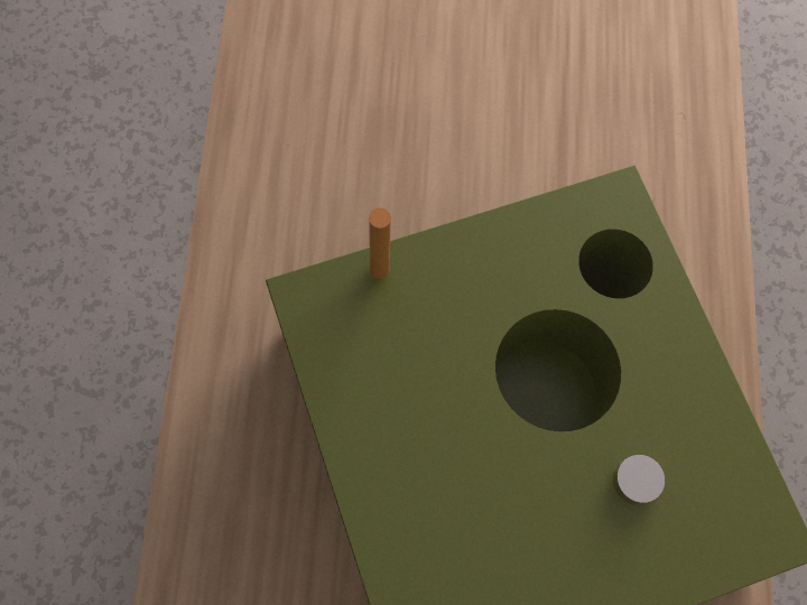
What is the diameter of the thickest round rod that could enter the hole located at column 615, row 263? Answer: ~3.3 cm.
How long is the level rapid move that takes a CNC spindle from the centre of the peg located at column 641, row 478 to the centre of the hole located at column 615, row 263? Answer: ~9.5 cm.
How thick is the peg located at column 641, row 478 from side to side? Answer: ~1.9 cm.
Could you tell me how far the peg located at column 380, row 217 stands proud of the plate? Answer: ~5.4 cm.
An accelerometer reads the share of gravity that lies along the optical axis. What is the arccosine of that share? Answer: ~19 degrees.
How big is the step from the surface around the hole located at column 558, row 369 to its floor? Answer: ~4.6 cm.
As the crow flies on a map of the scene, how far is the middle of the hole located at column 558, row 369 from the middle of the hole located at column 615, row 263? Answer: ~5.6 cm.
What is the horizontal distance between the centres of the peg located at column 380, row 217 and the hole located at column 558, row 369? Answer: ~8.7 cm.
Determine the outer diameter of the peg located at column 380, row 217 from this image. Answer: ~0.8 cm.
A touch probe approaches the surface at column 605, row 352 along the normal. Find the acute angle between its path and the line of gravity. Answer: ~90 degrees.
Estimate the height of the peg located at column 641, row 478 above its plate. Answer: ~0.8 cm.
